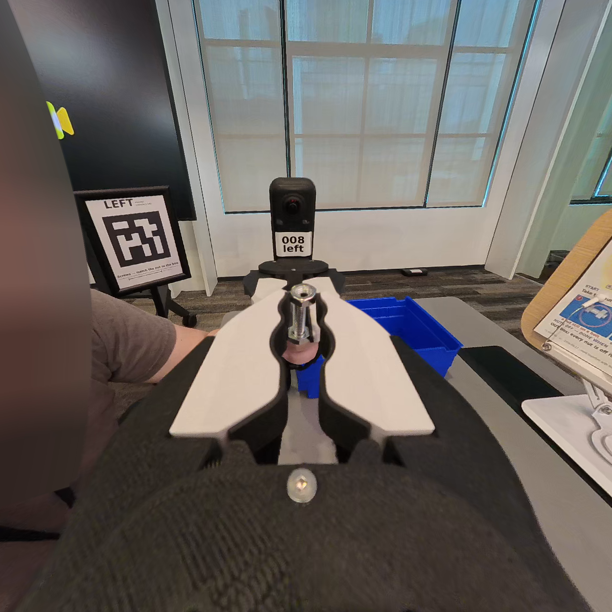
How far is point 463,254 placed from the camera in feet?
10.50

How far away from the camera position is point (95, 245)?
73.5 centimetres

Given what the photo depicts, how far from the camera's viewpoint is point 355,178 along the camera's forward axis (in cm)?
277.3

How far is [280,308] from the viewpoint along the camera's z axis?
4.47 inches

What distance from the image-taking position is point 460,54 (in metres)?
2.40

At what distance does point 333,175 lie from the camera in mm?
2734

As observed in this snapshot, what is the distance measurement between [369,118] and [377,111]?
8.8cm

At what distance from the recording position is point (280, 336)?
0.337ft

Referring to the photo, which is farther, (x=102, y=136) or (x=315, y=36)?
(x=315, y=36)

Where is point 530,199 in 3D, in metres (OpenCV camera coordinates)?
(2.317, -1.102, 2.654)

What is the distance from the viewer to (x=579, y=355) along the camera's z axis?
352 mm

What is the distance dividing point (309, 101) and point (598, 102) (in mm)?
2604

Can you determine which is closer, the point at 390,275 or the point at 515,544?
the point at 515,544

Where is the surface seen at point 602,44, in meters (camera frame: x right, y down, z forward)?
(2.514, -2.220, 2.176)

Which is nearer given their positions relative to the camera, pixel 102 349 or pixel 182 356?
pixel 102 349

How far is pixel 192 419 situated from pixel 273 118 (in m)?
3.03

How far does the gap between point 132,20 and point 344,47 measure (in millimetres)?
2031
